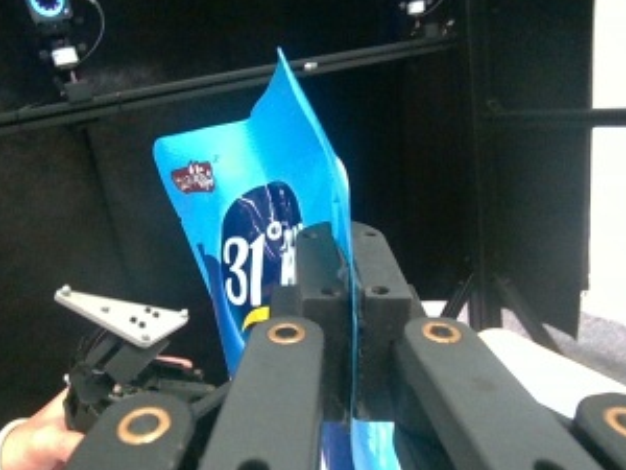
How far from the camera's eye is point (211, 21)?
1.11 metres

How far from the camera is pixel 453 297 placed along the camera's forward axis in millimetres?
1533

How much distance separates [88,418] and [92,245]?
84.2 cm

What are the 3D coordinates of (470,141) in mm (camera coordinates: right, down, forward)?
(465, -278, 1353)

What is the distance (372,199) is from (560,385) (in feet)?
3.29

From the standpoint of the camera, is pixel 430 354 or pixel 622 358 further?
pixel 622 358

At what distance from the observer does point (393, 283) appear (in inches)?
3.28

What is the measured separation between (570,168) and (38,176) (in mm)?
1311

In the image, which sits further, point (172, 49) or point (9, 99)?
point (172, 49)

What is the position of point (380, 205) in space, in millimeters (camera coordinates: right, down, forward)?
(217, -94, 1469)

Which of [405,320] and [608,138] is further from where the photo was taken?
[608,138]

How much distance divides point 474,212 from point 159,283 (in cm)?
95.2

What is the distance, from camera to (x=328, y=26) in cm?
125.3

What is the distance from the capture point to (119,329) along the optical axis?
269 millimetres

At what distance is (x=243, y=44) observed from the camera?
1.16 meters

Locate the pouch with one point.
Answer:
(259,220)

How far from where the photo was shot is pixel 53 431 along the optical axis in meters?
0.28

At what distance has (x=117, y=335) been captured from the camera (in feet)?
0.90
